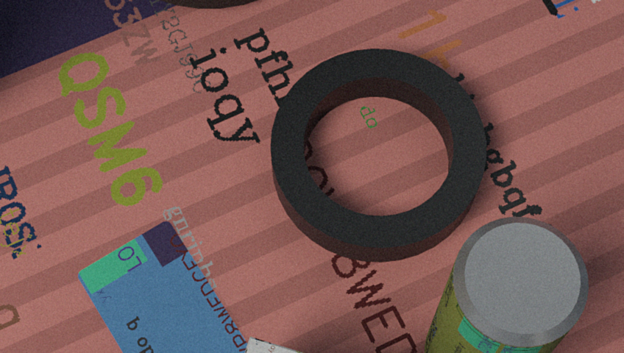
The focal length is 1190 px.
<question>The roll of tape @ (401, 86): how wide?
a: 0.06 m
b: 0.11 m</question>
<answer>b</answer>
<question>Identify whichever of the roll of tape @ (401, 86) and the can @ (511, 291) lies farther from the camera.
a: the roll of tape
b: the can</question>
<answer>a</answer>
